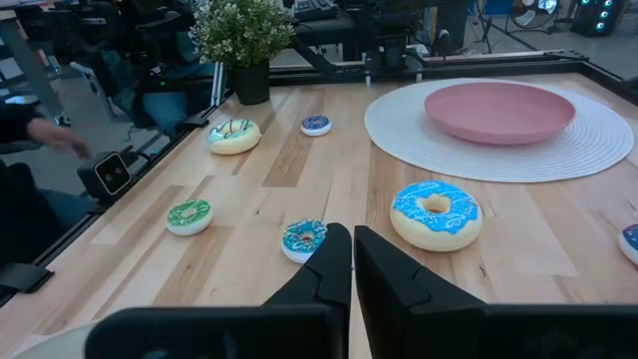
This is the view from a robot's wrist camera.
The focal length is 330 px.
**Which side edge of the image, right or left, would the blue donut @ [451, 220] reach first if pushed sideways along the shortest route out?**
right

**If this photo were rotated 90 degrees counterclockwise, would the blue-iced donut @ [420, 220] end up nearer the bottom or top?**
top

